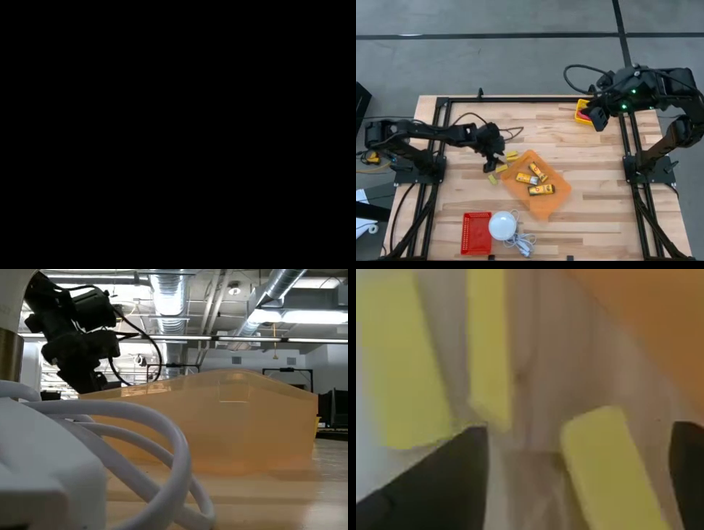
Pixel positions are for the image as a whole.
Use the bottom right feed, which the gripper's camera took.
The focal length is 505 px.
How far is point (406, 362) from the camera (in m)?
0.151
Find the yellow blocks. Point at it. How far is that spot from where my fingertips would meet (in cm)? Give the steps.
Where the fingertips would meet: pixel (586, 446), depth ≈ 11.0 cm
Yellow blocks: pixel (617, 504), depth ≈ 15.1 cm
Forward = object depth - fingertip depth = 15.1 - 11.0 = 4.1 cm
Right of the fingertips ≈ 1.3 cm
Down from the fingertips ≈ 2.5 cm
Straight-line distance = √(forward² + right² + down²) = √(4.1² + 1.3² + 2.5²) = 5.0 cm
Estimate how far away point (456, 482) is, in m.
0.077
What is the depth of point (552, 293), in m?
0.174
